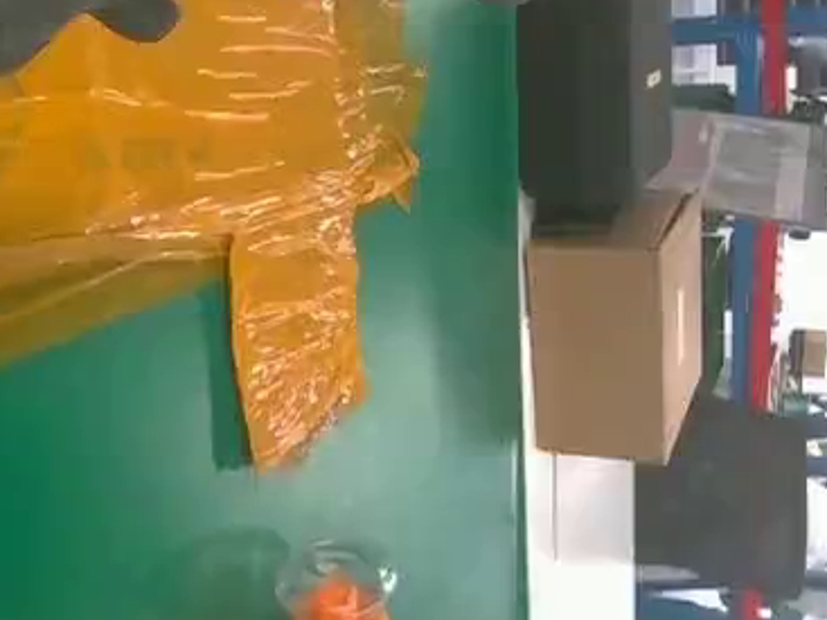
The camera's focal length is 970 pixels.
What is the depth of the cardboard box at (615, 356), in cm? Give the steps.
Actual size ≈ 21.1 cm
Edges: (615, 226), (615, 458)
Size in pixels = 458 - 226 = 232 px
Distance = focal length · actual size / size in pixels = 970 · 21.1 / 232 = 88.2 cm
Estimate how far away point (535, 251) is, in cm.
85.8
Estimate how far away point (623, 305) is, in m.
0.839
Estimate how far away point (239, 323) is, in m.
0.450
